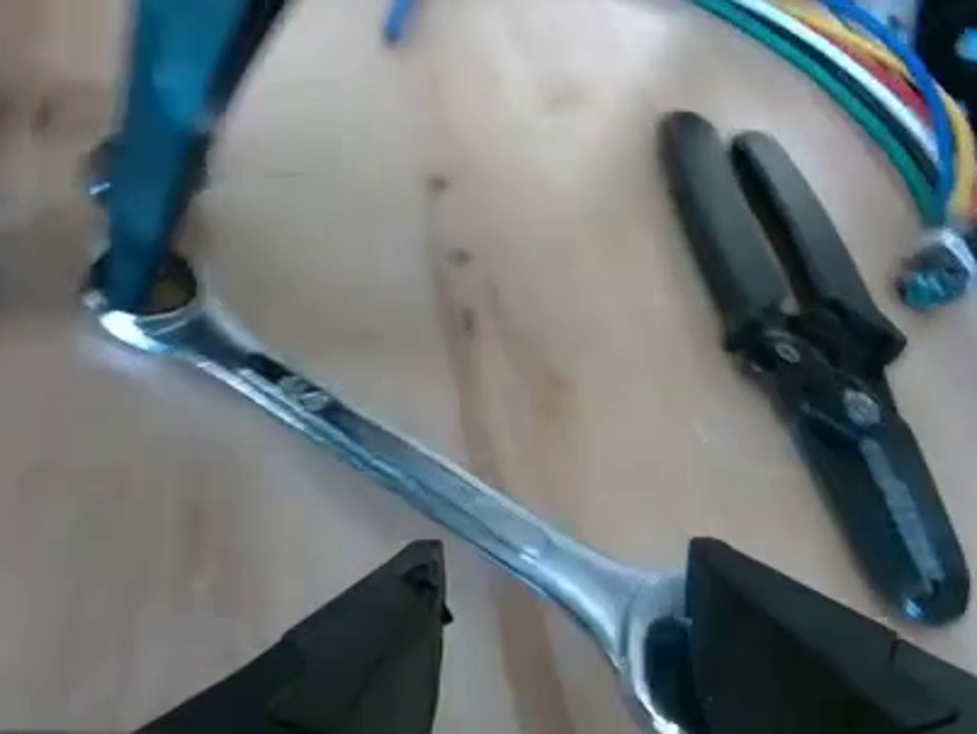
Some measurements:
(1) How far ahead of your fingertips is the flat silver combination wrench near (390, 458), counting only the way the gripper faces (centimetres)?
Solution: 3.6 centimeters in the pointing direction.
(2) How far laterally do the gripper fingers have to travel to be aligned with the flat silver combination wrench near (390, 458) (centimetres)?
Solution: Estimate: 3.1 centimeters to the left.
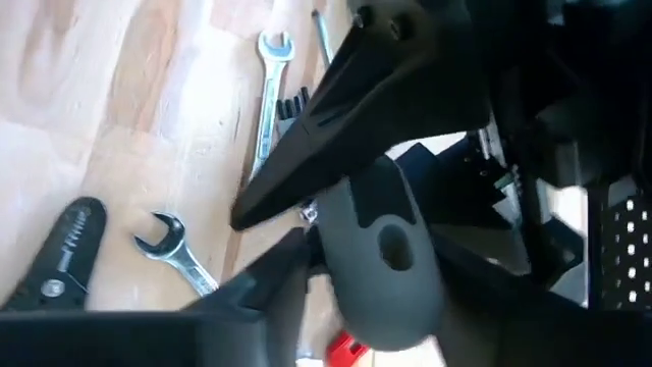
(3) How far laterally do the gripper fingers have to travel to be aligned with the grey handle near (382, 245) (centimetres)?
Solution: Estimate: 0.3 centimeters to the right.
